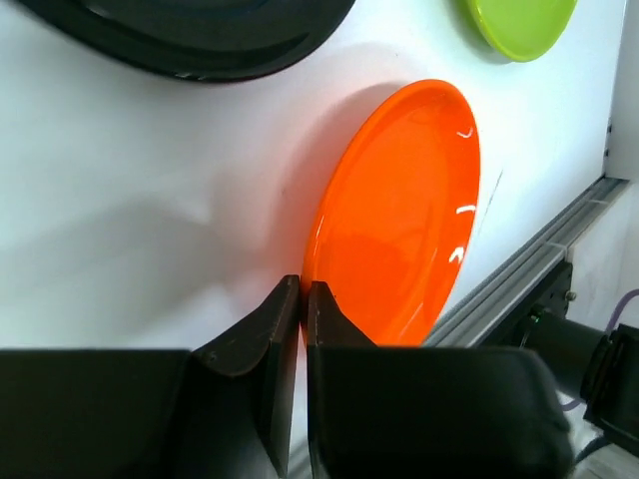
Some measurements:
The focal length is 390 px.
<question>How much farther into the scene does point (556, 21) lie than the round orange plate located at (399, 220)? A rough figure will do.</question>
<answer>about 2 inches</answer>
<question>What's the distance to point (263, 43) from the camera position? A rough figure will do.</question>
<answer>about 5 inches</answer>
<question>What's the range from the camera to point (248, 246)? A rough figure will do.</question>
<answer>about 7 inches</answer>
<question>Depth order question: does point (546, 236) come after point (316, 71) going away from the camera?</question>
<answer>yes</answer>
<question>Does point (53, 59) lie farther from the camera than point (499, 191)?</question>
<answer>no</answer>
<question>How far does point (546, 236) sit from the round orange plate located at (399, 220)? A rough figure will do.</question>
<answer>about 9 inches</answer>
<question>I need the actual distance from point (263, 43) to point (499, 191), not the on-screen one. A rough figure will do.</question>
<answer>about 9 inches</answer>
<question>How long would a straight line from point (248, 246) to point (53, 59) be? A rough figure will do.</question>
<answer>about 4 inches</answer>
